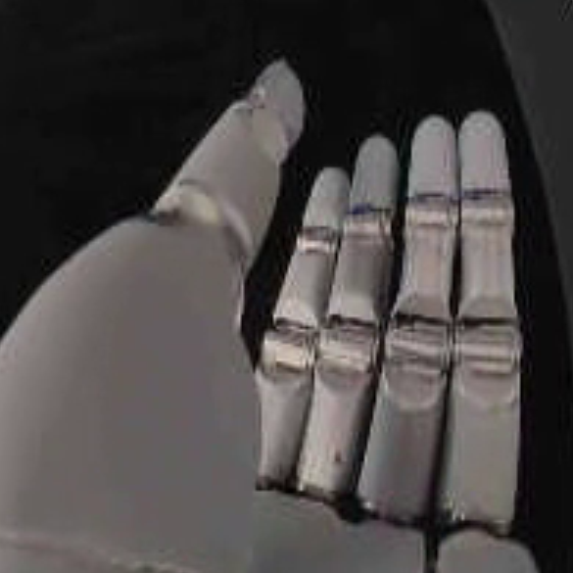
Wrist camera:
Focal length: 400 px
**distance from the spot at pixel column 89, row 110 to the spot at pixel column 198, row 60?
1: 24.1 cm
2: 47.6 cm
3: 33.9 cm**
1

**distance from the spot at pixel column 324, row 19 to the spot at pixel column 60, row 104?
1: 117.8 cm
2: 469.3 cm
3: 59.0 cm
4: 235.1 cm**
3

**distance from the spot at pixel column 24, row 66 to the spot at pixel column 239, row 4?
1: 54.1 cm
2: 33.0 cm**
1

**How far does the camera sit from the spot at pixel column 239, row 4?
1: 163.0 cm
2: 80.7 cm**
2

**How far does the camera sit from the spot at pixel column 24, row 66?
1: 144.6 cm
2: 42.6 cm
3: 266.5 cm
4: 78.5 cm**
4

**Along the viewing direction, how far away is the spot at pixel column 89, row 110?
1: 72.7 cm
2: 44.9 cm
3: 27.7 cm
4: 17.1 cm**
1

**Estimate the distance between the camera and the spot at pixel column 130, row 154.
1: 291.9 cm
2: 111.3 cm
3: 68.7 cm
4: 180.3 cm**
3

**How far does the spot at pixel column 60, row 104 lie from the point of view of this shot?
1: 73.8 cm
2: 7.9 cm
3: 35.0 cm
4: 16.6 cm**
1

